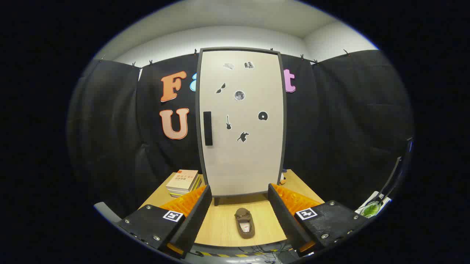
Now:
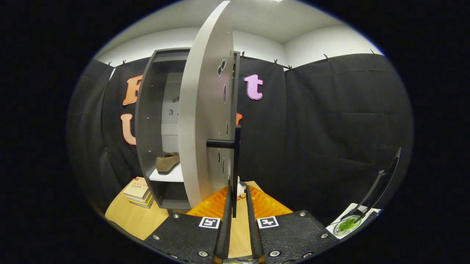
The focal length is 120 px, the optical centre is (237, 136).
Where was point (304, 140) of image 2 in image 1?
[336, 129]
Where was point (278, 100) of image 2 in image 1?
[310, 92]
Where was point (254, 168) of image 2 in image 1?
[291, 156]
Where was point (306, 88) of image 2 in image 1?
[333, 81]
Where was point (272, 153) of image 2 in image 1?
[308, 142]
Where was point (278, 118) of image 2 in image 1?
[312, 110]
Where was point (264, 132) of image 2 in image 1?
[300, 122]
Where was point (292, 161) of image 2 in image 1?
[326, 150]
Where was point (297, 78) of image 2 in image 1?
[324, 72]
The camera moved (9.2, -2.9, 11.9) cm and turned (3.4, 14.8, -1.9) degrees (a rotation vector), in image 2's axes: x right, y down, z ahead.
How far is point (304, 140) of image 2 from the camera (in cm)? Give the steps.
Same point in image 1: (336, 129)
Lens distortion: too large to triangulate
Estimated depth ~ 96.7 cm
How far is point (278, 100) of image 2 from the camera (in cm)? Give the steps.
Same point in image 1: (310, 92)
Lens distortion: too large to triangulate
Estimated depth ~ 110.0 cm
